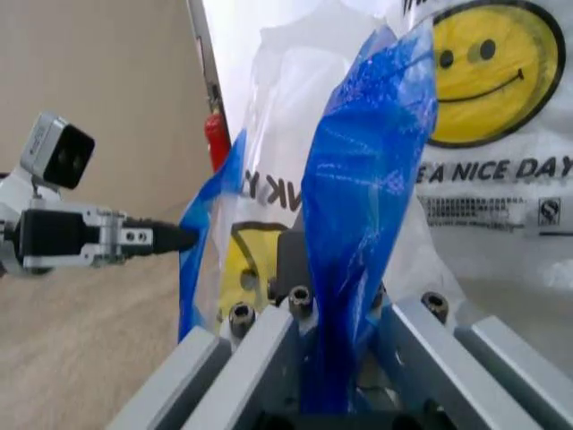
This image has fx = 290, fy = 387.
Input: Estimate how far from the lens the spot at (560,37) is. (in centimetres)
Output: Depth: 27.5 cm.
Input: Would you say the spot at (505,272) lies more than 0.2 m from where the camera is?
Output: yes
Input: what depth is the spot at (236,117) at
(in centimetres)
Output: Roughly 90.7 cm.
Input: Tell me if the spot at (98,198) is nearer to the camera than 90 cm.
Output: no
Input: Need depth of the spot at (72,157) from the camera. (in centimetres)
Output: 25.3 cm or so.
